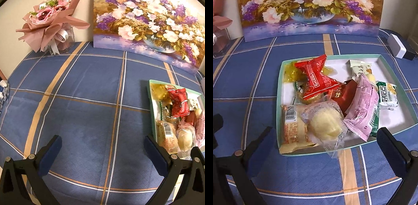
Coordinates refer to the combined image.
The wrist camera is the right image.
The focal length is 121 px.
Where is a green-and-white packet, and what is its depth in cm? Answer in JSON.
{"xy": [388, 96], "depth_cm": 24.5}
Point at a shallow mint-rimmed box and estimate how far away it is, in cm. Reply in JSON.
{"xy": [396, 80], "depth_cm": 28.1}
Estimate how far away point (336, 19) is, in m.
0.405
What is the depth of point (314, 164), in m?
0.188
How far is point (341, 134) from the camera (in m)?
0.171
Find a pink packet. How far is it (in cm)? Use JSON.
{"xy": [362, 102], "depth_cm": 18.4}
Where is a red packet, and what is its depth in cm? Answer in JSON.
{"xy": [317, 79], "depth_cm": 22.2}
